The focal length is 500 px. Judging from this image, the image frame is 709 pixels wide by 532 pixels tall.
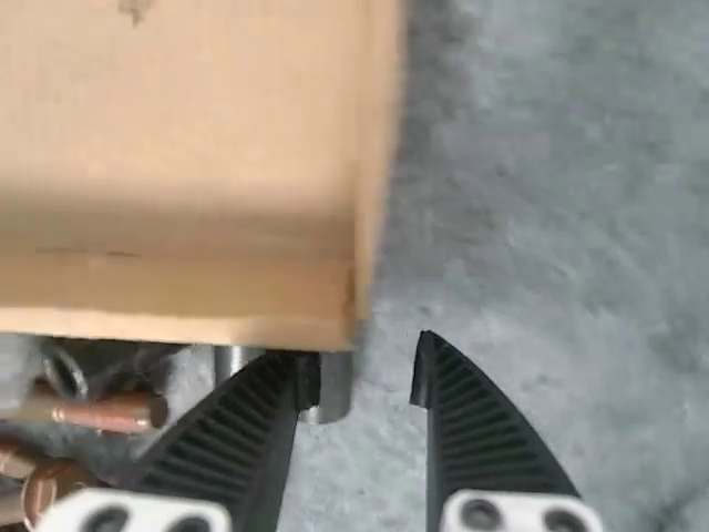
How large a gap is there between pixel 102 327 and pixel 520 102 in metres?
0.111

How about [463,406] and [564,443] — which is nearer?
[463,406]

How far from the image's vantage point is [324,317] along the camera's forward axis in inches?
3.85

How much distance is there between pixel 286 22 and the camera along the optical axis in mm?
124

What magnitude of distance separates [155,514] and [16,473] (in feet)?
0.318

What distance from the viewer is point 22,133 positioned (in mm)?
135

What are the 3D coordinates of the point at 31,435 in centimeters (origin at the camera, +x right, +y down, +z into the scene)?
(-9.9, 5.0, 14.8)

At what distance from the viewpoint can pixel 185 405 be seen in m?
0.152

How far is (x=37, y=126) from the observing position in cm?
13.5

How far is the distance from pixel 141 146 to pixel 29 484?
9.5cm

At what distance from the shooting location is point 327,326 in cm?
9.6

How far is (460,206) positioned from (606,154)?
0.041 metres

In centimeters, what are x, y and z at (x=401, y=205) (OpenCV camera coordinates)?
(1.0, -1.7, 13.6)

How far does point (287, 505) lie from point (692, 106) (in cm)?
16.2

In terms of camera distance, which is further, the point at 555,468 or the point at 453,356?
the point at 453,356

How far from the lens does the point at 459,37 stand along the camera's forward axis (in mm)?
128

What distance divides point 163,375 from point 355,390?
0.187ft

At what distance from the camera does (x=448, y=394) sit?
103mm

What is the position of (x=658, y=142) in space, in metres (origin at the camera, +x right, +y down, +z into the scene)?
(0.077, -0.033, 0.131)

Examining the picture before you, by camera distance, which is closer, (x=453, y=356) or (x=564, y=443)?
(x=453, y=356)

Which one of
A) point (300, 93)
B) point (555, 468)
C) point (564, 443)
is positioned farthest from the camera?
point (564, 443)

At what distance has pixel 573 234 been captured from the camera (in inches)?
5.37

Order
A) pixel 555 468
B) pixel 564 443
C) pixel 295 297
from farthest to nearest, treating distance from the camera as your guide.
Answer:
1. pixel 564 443
2. pixel 295 297
3. pixel 555 468
